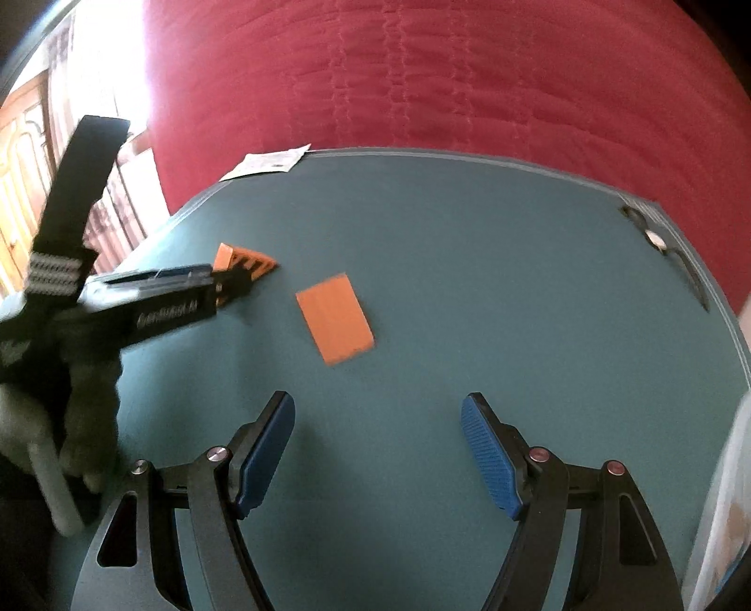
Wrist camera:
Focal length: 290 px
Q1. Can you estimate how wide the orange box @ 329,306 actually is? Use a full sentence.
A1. Width-wise, the orange box @ 329,306 comes in at 29 millimeters.

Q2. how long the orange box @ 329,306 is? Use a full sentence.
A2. The longest visible dimension of the orange box @ 329,306 is 42 millimeters.

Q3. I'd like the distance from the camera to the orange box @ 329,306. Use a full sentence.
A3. From the lens, the orange box @ 329,306 is about 150 millimeters away.

